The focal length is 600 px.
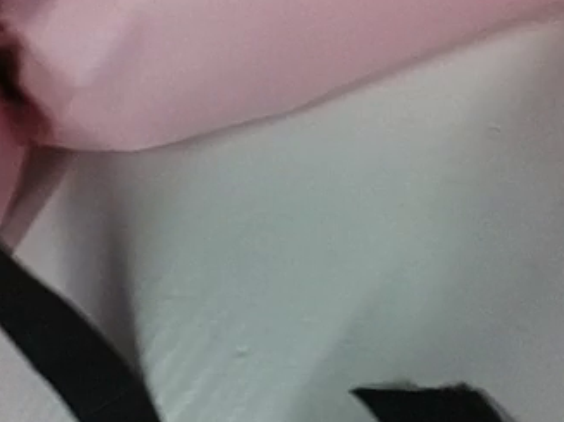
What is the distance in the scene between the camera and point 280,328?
15.9cm

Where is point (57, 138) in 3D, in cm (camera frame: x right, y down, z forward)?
(-6.4, -2.2, 16.3)

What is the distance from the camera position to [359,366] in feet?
0.497

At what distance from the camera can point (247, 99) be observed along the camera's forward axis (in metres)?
0.152

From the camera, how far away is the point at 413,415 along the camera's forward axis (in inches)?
5.69

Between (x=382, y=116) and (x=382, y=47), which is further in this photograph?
(x=382, y=116)

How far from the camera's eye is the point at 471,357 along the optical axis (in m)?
0.144

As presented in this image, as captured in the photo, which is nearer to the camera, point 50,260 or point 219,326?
point 219,326

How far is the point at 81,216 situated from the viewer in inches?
7.27

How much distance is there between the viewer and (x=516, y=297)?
0.145 metres

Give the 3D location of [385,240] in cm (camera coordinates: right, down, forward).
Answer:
(2.8, 0.8, 15.8)

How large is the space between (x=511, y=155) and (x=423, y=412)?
0.073 m

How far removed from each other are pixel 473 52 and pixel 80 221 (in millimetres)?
131

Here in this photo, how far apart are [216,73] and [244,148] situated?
0.116 ft

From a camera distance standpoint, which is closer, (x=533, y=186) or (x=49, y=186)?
(x=533, y=186)

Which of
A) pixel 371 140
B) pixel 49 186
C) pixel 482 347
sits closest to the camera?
pixel 482 347

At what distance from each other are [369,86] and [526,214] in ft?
0.189

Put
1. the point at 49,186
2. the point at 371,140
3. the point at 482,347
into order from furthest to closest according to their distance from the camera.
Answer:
1. the point at 49,186
2. the point at 371,140
3. the point at 482,347

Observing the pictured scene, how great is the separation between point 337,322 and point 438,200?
0.043 metres

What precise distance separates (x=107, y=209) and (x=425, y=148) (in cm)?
9.8

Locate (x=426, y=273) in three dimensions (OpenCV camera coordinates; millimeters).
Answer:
(38, 16, 153)

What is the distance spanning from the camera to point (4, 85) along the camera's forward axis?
0.503 feet

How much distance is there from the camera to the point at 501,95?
0.520 feet
